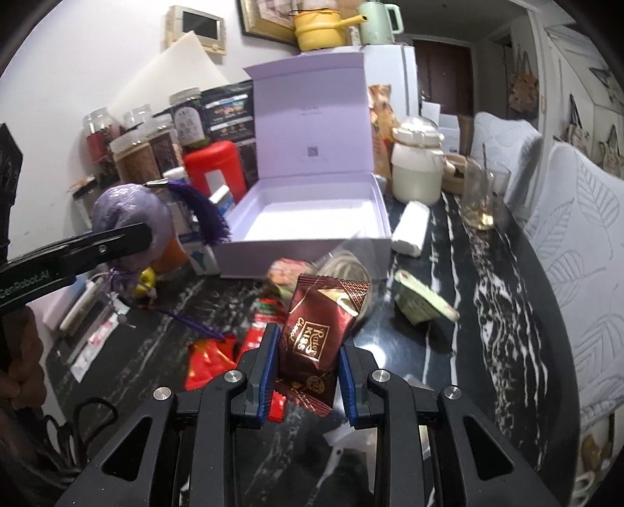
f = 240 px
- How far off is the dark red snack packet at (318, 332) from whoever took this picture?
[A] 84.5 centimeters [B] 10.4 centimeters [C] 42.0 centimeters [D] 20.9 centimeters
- [B]
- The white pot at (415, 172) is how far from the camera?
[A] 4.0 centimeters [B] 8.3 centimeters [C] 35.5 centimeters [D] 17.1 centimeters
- [C]
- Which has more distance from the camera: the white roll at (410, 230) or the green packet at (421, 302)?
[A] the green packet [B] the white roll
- [B]
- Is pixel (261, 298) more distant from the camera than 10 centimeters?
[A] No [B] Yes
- [B]
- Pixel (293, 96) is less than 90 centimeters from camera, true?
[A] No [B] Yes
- [B]
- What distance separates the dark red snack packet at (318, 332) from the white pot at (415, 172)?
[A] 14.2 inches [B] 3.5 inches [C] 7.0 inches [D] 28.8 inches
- [A]
